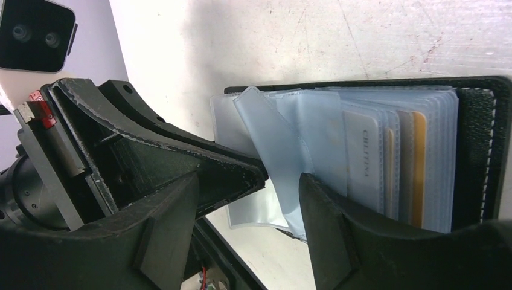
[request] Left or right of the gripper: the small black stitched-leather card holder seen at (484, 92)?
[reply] Right.
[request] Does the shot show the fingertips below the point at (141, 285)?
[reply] No.
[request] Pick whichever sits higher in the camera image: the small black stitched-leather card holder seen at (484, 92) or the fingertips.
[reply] The small black stitched-leather card holder seen at (484, 92).
